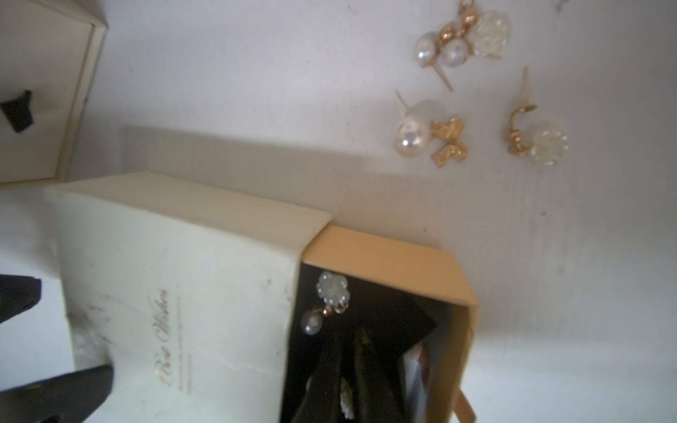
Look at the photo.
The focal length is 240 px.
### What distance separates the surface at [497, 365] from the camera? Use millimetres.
about 103 millimetres

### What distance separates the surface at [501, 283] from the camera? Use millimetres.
about 96 millimetres

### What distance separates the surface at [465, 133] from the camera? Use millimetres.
about 87 millimetres

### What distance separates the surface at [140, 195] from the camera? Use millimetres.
about 92 millimetres

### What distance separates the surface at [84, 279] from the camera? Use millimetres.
about 95 millimetres

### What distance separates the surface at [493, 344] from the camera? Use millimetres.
about 102 millimetres

